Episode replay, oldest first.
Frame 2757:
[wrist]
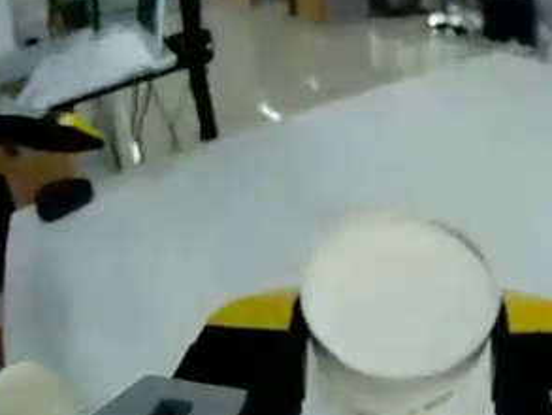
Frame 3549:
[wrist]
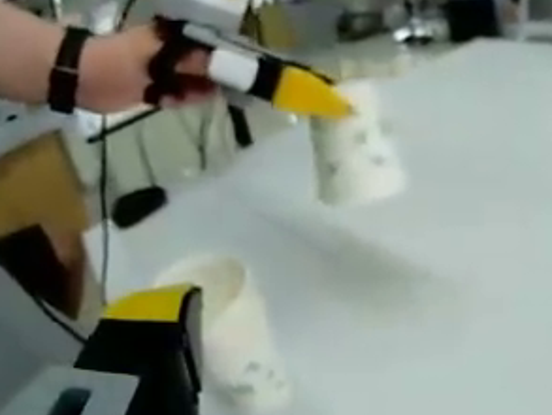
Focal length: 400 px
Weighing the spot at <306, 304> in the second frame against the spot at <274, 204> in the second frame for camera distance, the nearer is the spot at <306, 304> in the second frame.
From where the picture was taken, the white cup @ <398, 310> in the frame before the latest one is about 9 centimeters away.
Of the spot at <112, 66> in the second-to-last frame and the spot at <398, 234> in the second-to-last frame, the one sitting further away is the spot at <112, 66> in the second-to-last frame.
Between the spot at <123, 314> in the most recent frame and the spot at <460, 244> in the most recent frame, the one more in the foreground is the spot at <123, 314> in the most recent frame.
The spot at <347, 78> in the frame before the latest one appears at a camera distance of 325 centimeters.
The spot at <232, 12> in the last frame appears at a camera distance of 30 centimeters.
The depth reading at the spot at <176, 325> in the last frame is 10 centimeters.
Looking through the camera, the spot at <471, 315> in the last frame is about 29 centimeters away.
